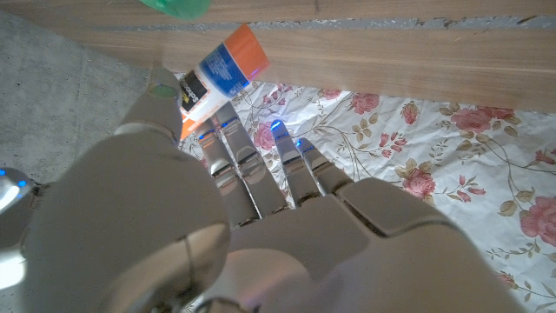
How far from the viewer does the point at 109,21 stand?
1.285 ft

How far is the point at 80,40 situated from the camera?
55.9 centimetres

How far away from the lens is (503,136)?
1.231 feet

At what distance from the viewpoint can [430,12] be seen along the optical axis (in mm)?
198

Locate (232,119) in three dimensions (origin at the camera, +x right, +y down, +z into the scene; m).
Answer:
(-0.030, -0.027, 0.139)

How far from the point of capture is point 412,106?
43.9cm

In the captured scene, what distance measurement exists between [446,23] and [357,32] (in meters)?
0.090

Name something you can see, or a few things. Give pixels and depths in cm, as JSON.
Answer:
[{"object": "orange cap", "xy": [245, 50], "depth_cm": 10.8}, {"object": "stick", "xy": [219, 73], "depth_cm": 11.1}]

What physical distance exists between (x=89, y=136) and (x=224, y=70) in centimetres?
79.3

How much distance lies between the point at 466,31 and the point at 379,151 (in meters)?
0.265

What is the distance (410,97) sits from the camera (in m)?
0.441

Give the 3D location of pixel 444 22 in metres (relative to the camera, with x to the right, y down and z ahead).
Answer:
(0.181, -0.135, 0.206)

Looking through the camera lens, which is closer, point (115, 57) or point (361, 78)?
point (361, 78)

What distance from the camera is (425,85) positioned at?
1.190 feet

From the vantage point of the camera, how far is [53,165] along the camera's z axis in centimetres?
58.1

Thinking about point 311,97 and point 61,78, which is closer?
point 311,97

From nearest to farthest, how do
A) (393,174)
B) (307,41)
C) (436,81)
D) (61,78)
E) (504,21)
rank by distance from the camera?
1. (504,21)
2. (307,41)
3. (436,81)
4. (393,174)
5. (61,78)

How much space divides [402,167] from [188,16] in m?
0.464
